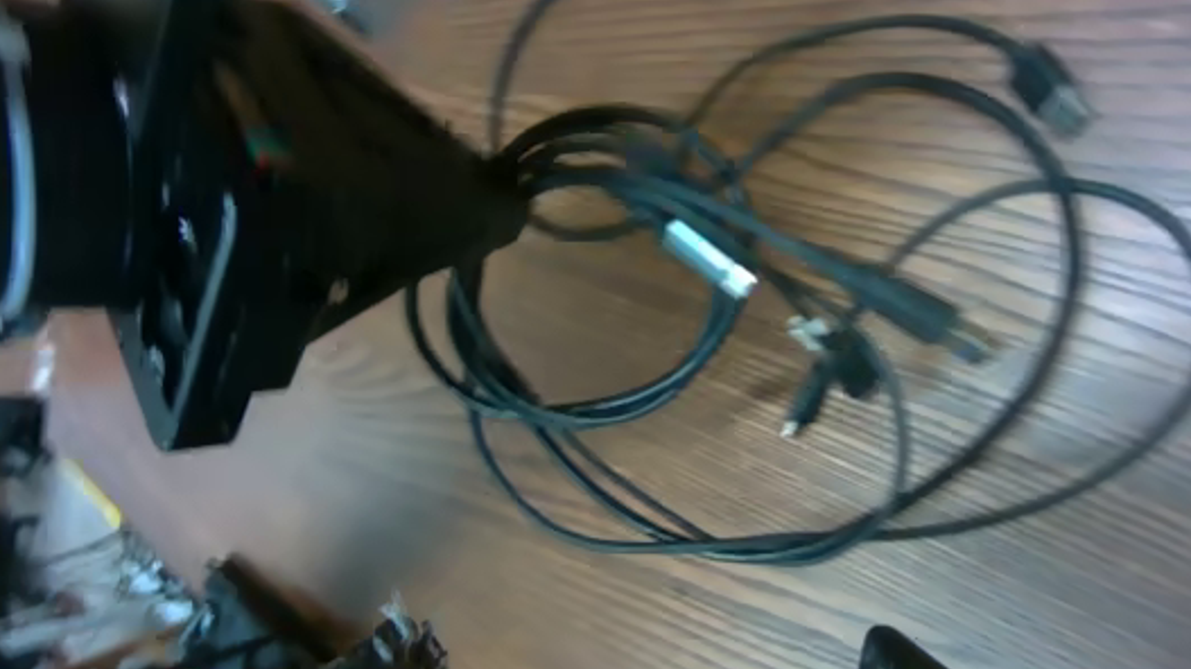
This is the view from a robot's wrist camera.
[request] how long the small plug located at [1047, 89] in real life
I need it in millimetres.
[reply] 34 mm.
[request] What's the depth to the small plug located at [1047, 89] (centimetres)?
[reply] 24.4 cm.
